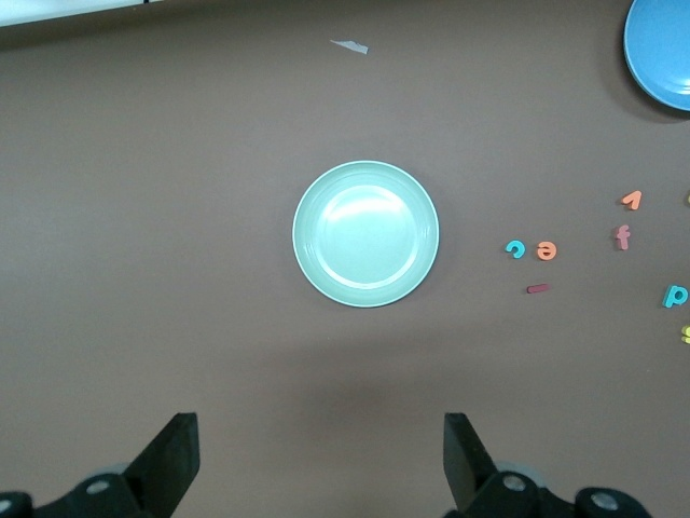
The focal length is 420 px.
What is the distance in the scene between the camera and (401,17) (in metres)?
0.572

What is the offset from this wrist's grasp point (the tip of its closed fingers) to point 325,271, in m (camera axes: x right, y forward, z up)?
(-0.022, 0.418, 0.052)

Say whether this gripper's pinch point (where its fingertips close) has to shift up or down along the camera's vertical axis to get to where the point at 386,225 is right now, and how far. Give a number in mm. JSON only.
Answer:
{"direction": "up", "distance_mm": 116}

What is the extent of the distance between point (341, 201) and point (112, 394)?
0.445 m

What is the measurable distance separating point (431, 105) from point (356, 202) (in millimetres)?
170

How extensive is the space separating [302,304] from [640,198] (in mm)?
490

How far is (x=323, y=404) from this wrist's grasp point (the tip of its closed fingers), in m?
0.461

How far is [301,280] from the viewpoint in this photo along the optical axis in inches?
23.47

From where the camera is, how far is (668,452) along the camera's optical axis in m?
0.579

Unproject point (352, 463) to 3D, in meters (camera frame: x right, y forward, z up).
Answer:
(0.005, 0.604, -0.290)

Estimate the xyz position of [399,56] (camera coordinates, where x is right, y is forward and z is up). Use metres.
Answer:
(0.071, 0.575, 0.286)

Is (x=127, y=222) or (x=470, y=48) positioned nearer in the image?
(x=470, y=48)

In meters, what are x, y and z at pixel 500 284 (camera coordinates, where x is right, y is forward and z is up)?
(0.213, 0.582, -0.029)

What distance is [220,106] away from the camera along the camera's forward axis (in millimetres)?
592

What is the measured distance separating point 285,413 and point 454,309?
0.287 meters

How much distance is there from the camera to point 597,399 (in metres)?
0.581

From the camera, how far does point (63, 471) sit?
630mm

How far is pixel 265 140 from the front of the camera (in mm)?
590

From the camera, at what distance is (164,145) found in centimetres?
59.9

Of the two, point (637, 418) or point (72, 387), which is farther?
point (72, 387)

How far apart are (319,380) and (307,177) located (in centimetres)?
29.0

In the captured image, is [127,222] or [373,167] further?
[127,222]

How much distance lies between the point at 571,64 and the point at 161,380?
0.733 meters

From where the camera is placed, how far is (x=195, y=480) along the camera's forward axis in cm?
61.9

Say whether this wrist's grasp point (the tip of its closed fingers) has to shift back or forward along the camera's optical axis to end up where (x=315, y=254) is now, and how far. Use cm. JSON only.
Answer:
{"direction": "forward", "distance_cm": 41.7}
